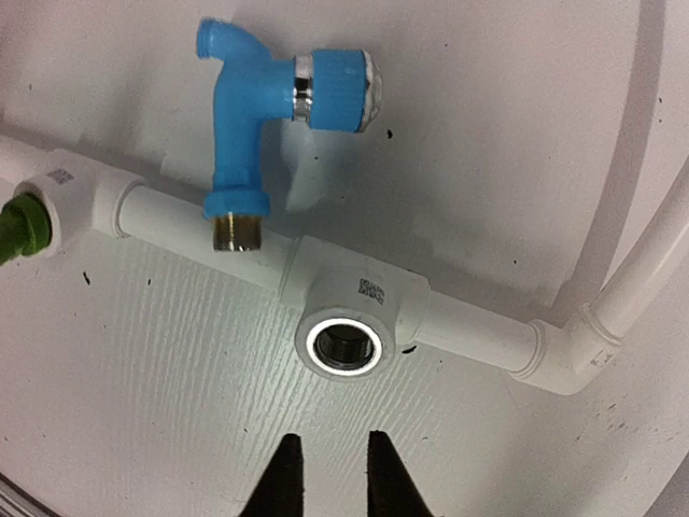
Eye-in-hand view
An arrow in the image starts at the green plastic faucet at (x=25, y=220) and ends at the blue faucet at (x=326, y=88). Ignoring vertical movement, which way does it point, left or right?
right
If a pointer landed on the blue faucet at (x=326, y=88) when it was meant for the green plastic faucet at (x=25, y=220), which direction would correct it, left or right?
left
